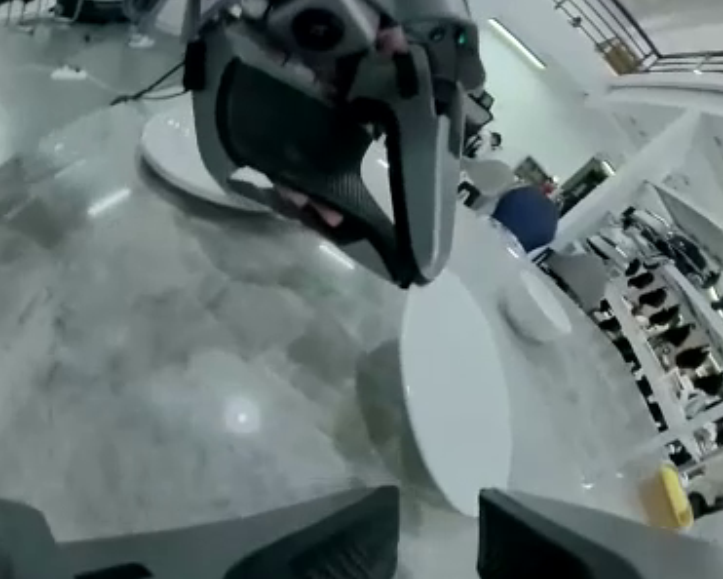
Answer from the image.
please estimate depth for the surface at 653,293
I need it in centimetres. 162.9
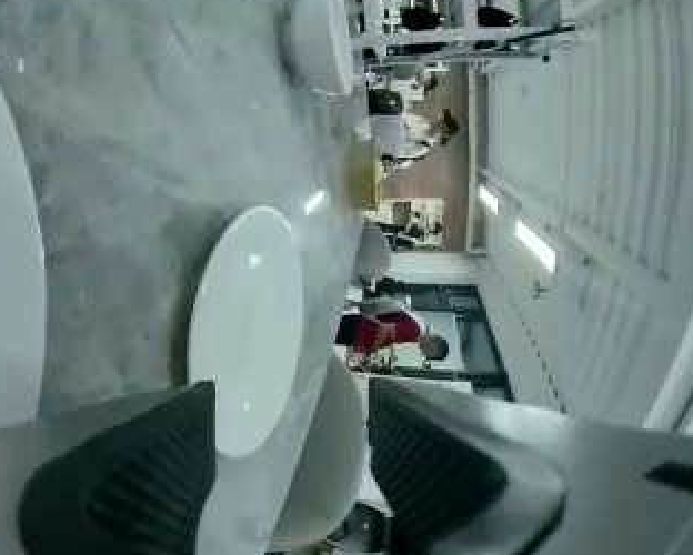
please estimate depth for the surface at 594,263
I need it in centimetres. 274.5
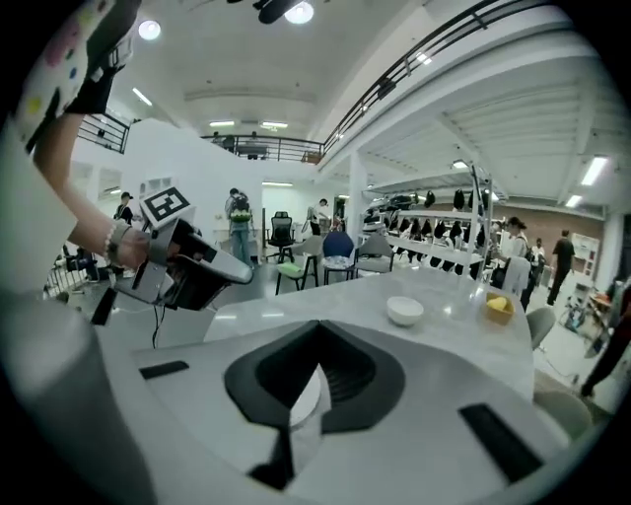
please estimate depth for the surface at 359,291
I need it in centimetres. 55.2
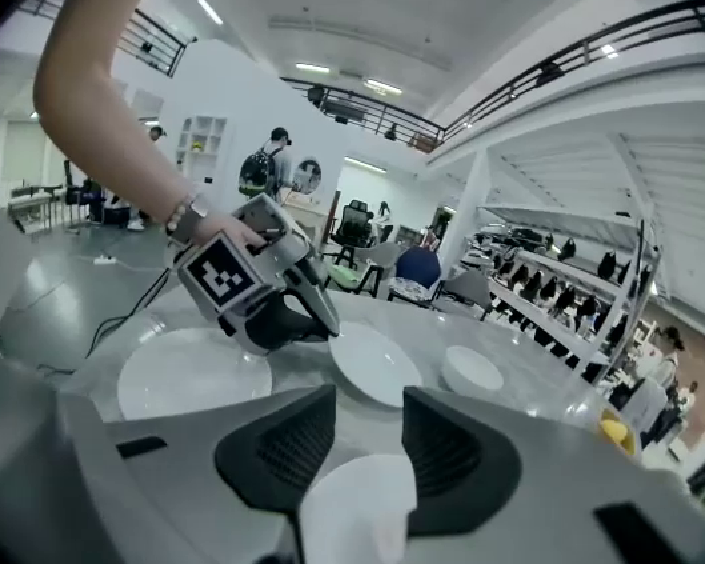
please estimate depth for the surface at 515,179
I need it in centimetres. 246.5
